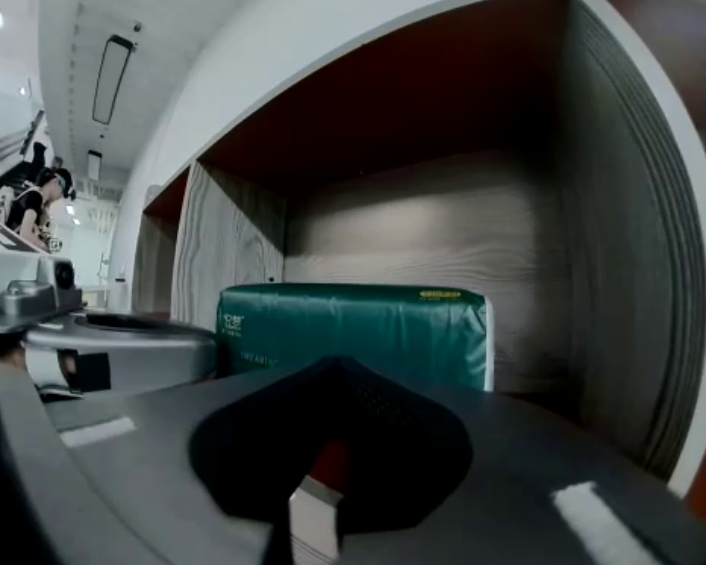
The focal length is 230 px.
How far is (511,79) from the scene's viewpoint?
0.087 m

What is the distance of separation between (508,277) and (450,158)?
0.380 ft

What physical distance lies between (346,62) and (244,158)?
0.140 meters

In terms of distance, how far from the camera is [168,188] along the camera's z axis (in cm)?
23.7

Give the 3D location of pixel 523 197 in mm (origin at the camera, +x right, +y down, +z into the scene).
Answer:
(137, -63, 151)

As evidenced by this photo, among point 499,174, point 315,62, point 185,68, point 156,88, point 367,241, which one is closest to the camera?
point 315,62

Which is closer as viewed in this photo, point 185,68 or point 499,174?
point 499,174

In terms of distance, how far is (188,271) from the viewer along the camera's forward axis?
0.185m

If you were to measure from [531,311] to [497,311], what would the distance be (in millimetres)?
25

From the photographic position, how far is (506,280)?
0.529ft

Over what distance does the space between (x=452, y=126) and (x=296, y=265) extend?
223mm

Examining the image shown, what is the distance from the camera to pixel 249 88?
0.383 metres

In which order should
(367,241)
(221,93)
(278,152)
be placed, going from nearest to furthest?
1. (278,152)
2. (367,241)
3. (221,93)

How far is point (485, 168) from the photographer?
165mm

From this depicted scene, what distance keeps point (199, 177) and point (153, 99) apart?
8.774ft

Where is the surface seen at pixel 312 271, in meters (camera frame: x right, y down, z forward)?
(-0.047, -0.012, 0.264)

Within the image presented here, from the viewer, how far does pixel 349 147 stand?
0.176 metres

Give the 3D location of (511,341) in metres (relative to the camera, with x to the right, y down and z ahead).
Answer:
(0.122, 0.049, 0.159)

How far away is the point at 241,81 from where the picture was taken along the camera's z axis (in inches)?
16.33

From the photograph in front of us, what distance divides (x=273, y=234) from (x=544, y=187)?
284 millimetres

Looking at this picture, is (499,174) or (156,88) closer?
(499,174)

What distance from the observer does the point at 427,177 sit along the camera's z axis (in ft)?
0.634

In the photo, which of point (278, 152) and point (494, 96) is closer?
point (494, 96)
